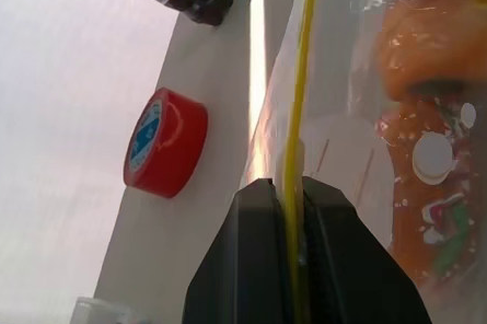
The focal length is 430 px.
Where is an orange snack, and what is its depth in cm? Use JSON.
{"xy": [425, 132], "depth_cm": 16.3}
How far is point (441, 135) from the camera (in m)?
0.162
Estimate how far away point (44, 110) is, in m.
0.794
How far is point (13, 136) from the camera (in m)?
0.767
